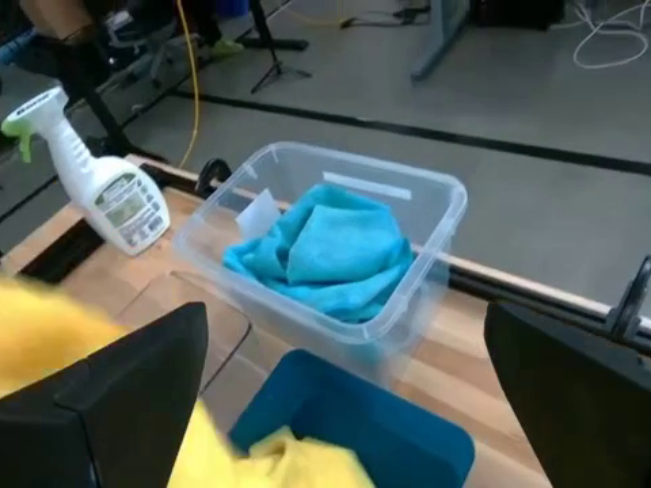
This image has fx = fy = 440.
pixel x=270, y=76 distance from lens:
9.9 ft.
measured depth of pixel x=513, y=405:
0.3 ft.
estimated depth of pixel x=266, y=136:
8.2 ft.
distant one of pixel x=406, y=252, pixel x=499, y=156:
Pixel x=499, y=156.
range to pixel x=255, y=377:
1.6 ft.
pixel x=537, y=98 z distance from camera:
7.0 ft.
dist pixel x=255, y=377 to pixel x=406, y=252:
0.7 ft.
